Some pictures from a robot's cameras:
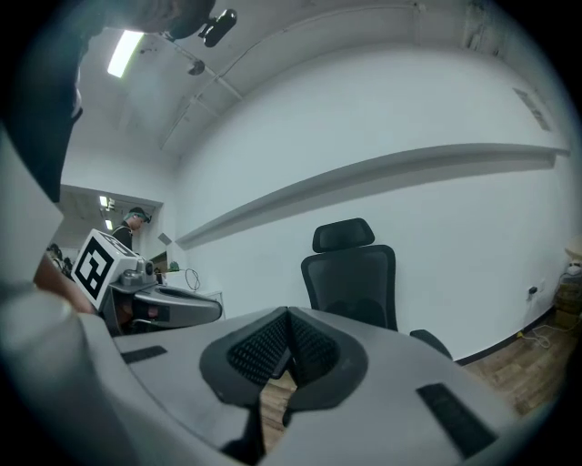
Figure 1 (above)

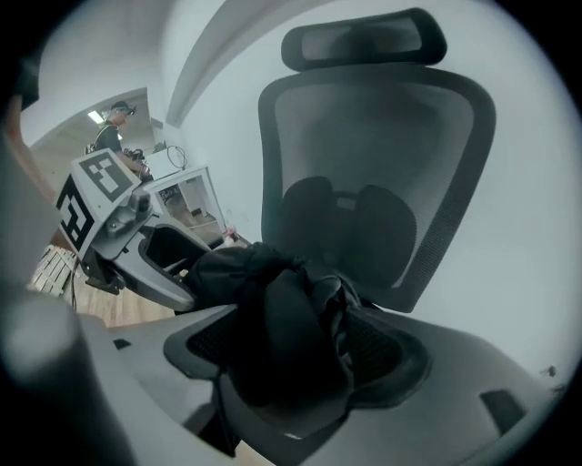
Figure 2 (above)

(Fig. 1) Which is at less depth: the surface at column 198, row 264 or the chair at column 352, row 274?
The chair at column 352, row 274, it seems.

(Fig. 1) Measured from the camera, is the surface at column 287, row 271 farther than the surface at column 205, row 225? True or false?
False.

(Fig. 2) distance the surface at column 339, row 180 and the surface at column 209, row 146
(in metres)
1.054 m or so.

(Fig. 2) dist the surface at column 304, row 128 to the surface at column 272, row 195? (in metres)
~0.195 m

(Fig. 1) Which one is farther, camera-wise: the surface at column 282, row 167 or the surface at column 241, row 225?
The surface at column 241, row 225 is more distant.

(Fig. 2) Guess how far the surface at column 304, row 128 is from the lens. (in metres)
That's 0.277 m.

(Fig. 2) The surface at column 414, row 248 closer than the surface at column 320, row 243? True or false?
True.

